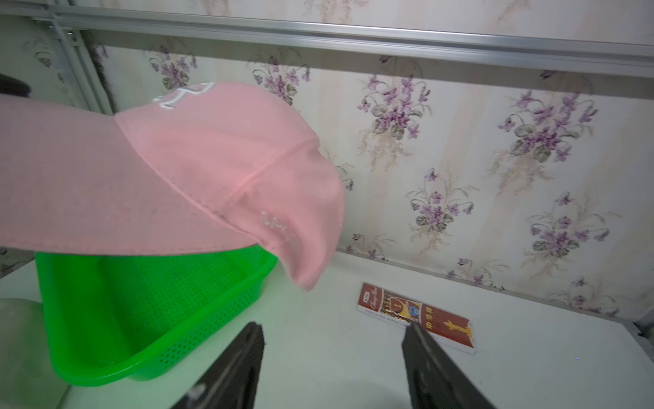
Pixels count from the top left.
Input: is pixel 281,348 further away than 61 cm from cam
Return a boolean.
Output: false
Input: Along the viewing direction, how far away is pixel 373,147?
Output: 43.9 cm
Input: What's the range from the camera to pixel 151,50?
Output: 46.4 cm
Input: depth check: pixel 366,118 vs pixel 147,375, which is farther
Output: pixel 366,118
Input: Tell me the distance between pixel 151,50 and pixel 156,71.
Output: 3.6 cm
